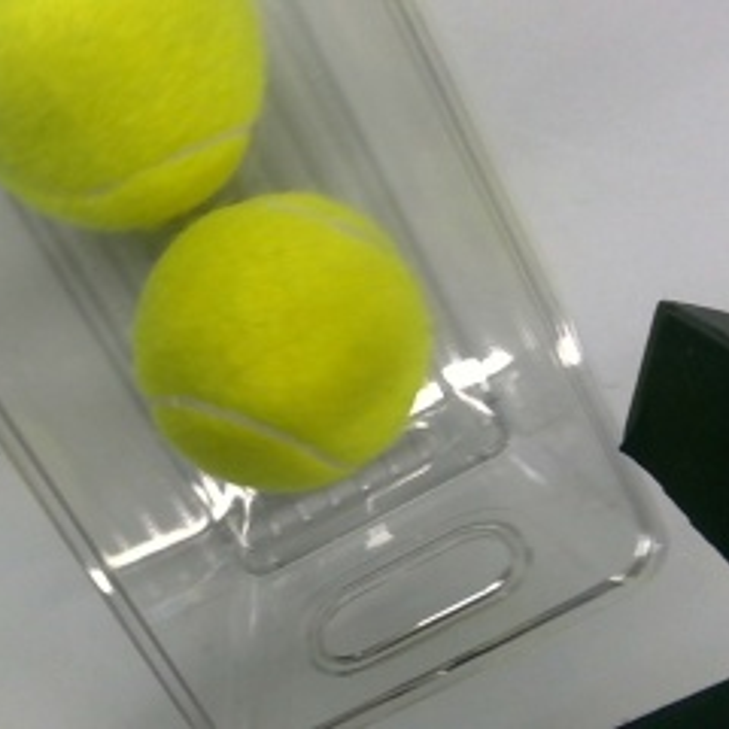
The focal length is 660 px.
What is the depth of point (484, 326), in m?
0.190
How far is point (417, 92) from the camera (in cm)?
17.6
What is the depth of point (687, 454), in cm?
8.3
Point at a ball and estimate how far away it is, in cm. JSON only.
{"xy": [280, 326], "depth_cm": 13.0}
